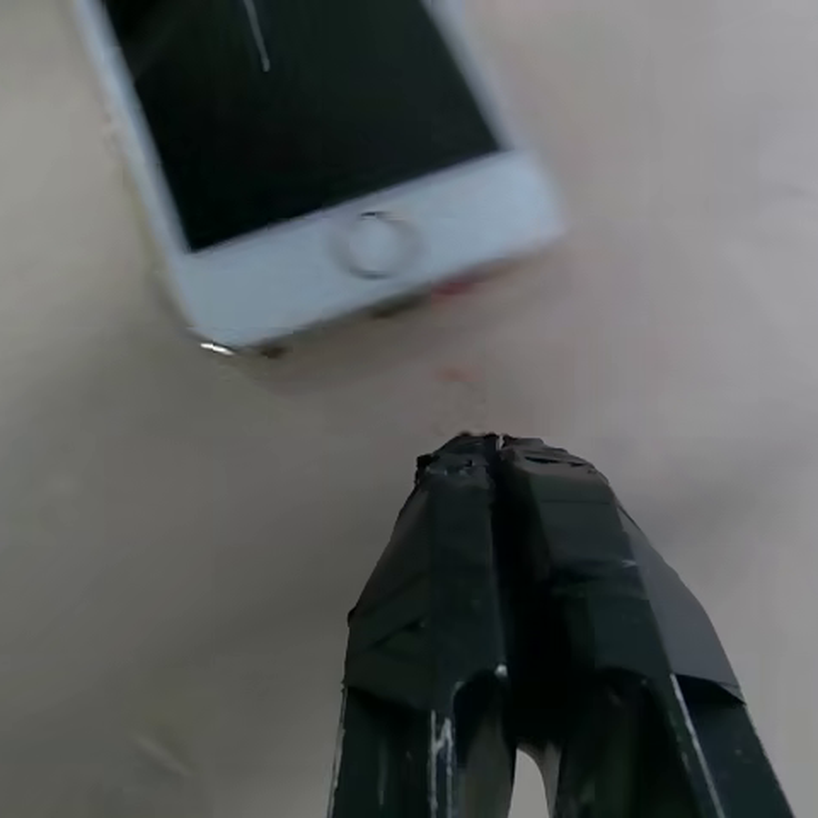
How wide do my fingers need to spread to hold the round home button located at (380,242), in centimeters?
About 1.2 centimeters, judging by the image.
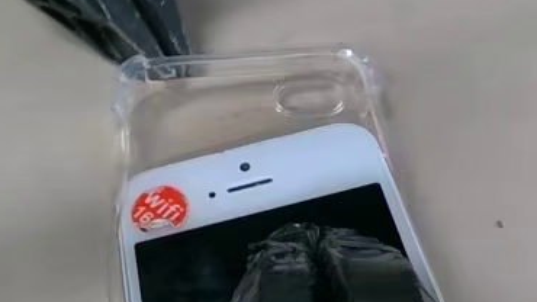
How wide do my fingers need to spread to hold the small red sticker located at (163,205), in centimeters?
About 1.1 centimeters, judging by the image.
